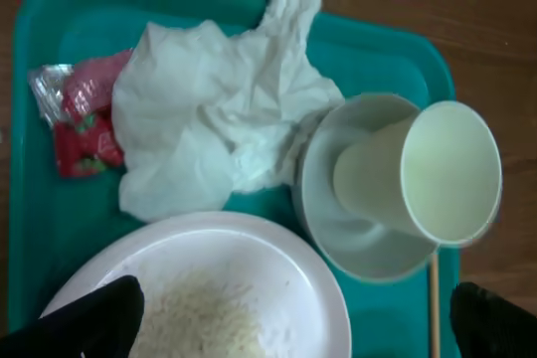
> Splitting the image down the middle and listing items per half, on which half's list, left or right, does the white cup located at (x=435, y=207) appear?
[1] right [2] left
1
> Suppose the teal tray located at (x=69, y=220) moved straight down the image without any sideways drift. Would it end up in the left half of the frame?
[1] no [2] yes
2
